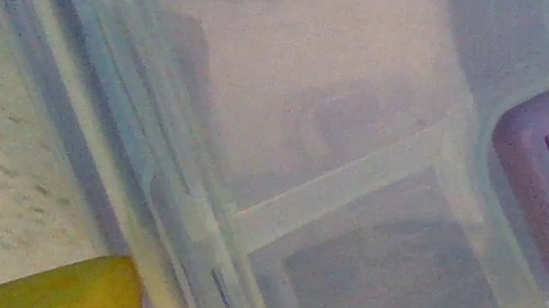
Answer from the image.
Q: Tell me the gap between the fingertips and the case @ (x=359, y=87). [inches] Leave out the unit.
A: 5.2
